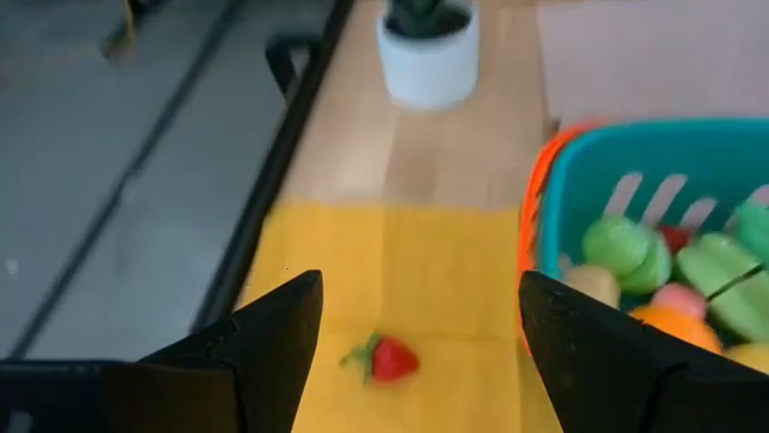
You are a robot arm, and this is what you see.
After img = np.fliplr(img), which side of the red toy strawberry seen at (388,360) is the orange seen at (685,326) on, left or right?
Left
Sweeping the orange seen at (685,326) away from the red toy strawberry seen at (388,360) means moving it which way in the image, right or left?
Right
